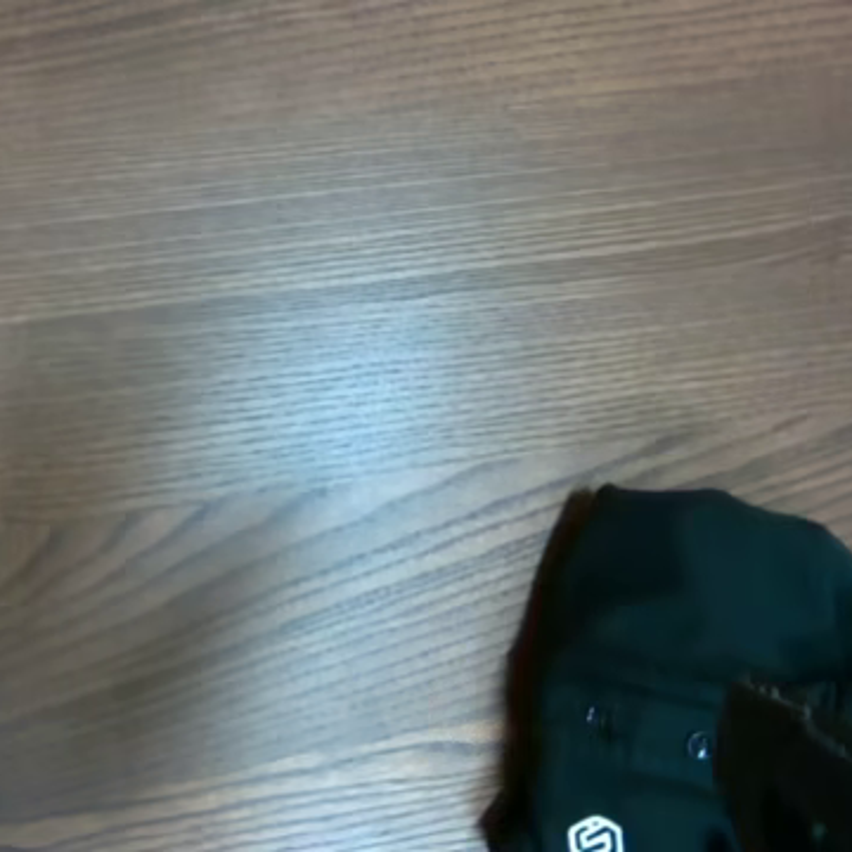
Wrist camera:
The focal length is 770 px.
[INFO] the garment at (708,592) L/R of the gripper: right
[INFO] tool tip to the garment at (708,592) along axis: 19.8 cm
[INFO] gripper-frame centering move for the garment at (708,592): 15.5 cm right / 14.0 cm down
